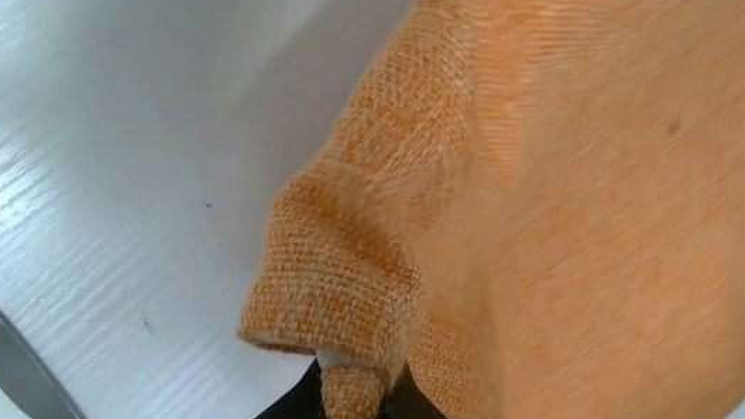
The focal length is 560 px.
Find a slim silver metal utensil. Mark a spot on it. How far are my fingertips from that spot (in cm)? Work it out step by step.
Where the fingertips would meet: pixel (364, 343), depth ≈ 14.9 cm
Slim silver metal utensil: pixel (21, 374), depth ≈ 19.5 cm
Forward = object depth − fingertip depth = 19.5 − 14.9 = 4.6 cm
Right of the fingertips ≈ -12.3 cm
Down from the fingertips ≈ 1.6 cm
Total distance = √(forward² + right² + down²) = √(4.6² + (-12.3)² + 1.6²) = 13.2 cm
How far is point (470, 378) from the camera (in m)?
0.246
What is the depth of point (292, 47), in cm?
18.9
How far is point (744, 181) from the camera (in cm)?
29.2
